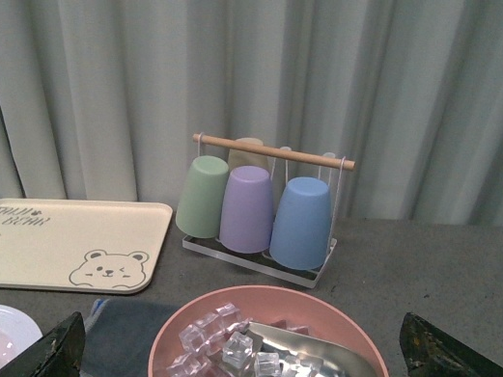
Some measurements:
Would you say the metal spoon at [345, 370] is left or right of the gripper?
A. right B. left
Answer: A
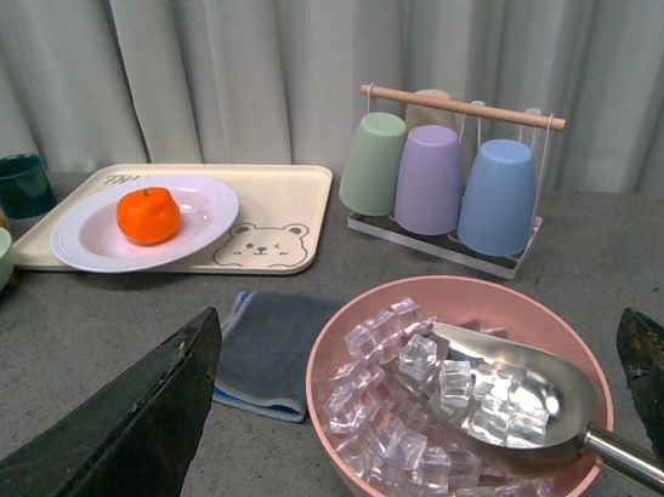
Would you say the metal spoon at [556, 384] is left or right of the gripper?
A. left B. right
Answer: B
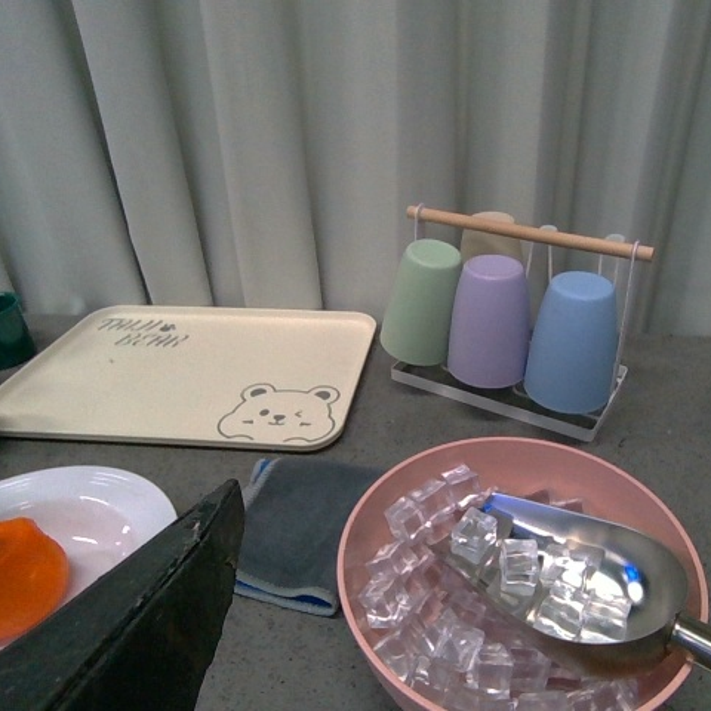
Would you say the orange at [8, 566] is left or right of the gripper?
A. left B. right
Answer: A
